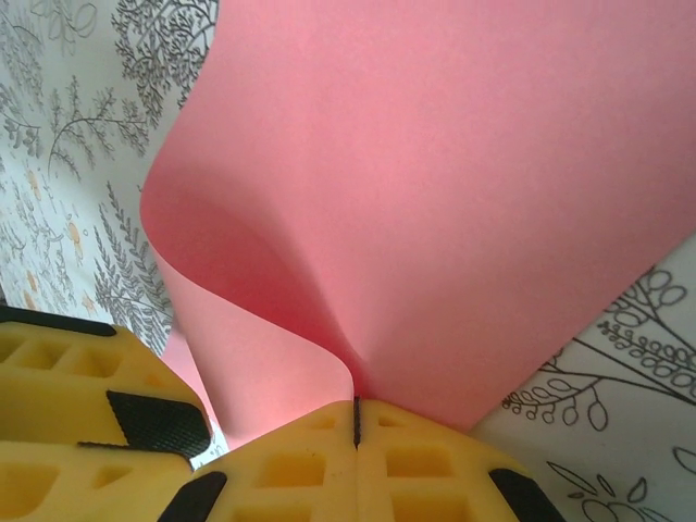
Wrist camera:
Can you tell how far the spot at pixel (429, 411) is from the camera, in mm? 83
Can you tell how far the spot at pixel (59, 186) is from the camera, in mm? 212
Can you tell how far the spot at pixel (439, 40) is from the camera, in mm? 62
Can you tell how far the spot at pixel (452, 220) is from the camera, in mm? 69
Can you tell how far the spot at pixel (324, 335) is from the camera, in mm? 95
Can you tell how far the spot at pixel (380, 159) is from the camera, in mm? 74
